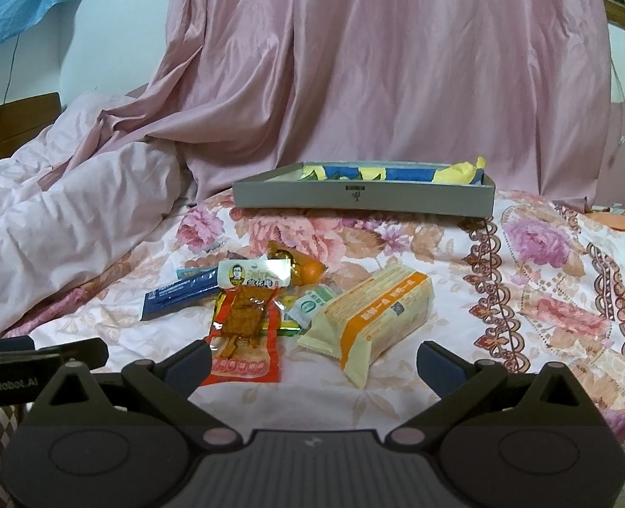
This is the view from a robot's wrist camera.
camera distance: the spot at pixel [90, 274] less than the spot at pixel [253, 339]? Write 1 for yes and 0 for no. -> 0
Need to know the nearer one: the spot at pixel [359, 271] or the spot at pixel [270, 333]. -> spot at pixel [270, 333]
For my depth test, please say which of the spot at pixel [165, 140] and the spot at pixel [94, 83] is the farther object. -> spot at pixel [94, 83]
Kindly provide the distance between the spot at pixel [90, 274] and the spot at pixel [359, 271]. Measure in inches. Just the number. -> 14.7
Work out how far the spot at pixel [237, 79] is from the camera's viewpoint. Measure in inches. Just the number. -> 22.9
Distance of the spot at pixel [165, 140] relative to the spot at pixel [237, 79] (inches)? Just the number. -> 7.9
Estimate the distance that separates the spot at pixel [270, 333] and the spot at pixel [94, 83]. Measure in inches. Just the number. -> 50.1
